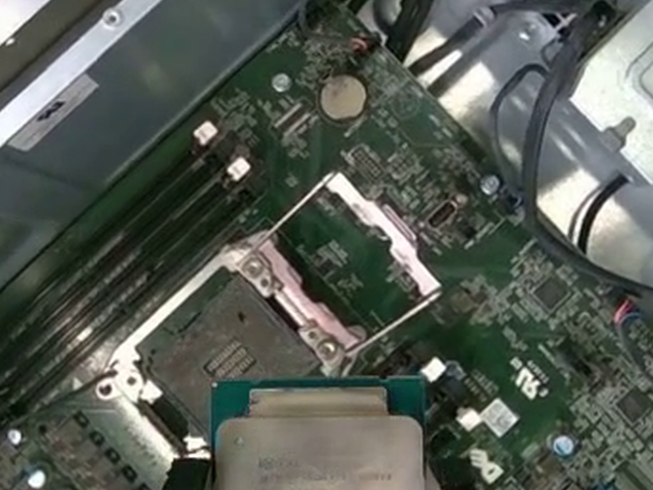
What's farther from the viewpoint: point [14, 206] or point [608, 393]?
It's point [608, 393].
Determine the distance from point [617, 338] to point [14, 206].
My estimate is 251 mm.
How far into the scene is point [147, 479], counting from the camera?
Roughly 323 mm.
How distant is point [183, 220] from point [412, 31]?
approx 133 mm
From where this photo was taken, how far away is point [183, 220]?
Approximately 323 mm.
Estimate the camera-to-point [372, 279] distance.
That's 329 mm.
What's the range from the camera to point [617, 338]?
Depth: 334 mm.
